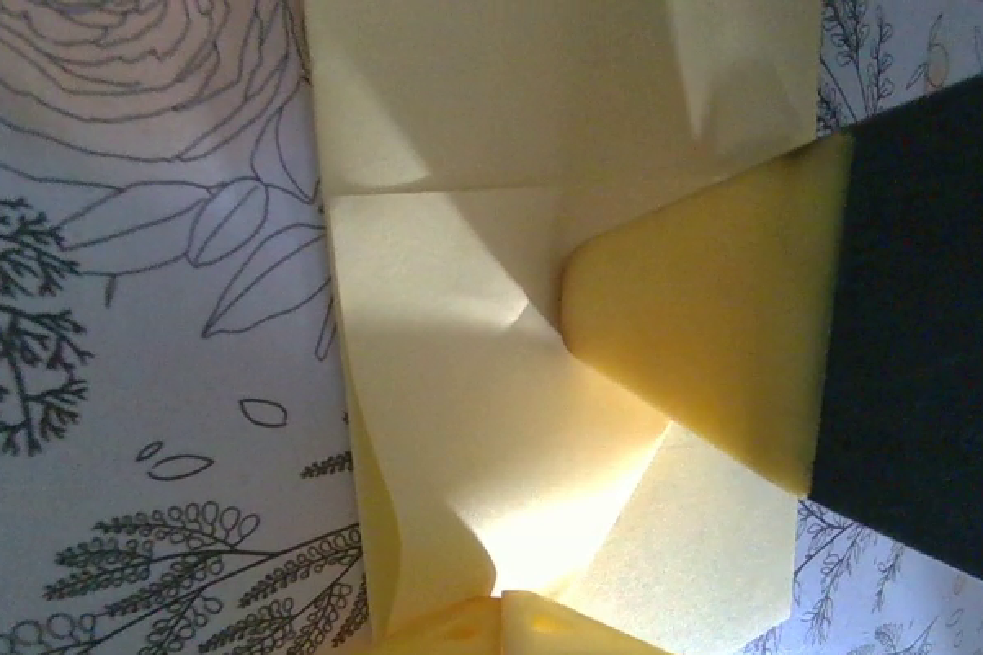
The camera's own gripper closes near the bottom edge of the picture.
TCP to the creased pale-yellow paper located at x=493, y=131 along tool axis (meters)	0.019
